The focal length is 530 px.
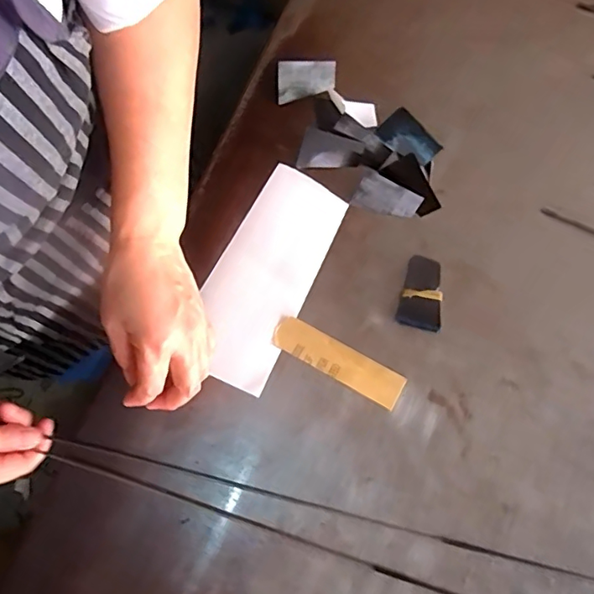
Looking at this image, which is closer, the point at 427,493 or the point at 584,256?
the point at 427,493

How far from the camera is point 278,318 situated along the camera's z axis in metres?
0.495

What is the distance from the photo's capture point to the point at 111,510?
0.454 meters

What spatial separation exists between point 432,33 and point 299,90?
0.156m

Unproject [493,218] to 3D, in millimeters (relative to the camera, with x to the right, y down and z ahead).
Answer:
(194, -77, 522)

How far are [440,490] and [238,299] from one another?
9.74 inches

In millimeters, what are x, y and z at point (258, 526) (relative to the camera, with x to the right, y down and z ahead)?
(-32, 195, 450)

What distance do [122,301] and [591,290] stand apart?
42.0 centimetres

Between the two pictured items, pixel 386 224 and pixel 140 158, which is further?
pixel 386 224

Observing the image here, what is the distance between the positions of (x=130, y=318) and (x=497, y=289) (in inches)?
12.98

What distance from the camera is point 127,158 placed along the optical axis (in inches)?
14.34

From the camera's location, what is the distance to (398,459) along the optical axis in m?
0.465

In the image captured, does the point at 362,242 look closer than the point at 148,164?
No

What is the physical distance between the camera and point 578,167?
1.754 feet

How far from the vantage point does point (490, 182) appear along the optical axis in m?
0.532

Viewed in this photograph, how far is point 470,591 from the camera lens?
0.443m

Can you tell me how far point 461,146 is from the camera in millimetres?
541

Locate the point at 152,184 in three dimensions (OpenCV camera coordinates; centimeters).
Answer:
(-10.0, -7.8, 36.8)

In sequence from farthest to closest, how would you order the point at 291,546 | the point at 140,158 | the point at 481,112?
1. the point at 481,112
2. the point at 291,546
3. the point at 140,158

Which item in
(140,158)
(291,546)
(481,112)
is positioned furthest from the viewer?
(481,112)

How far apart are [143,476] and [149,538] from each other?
51 millimetres

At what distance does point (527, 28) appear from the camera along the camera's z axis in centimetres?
57.5

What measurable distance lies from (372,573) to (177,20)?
1.467 feet
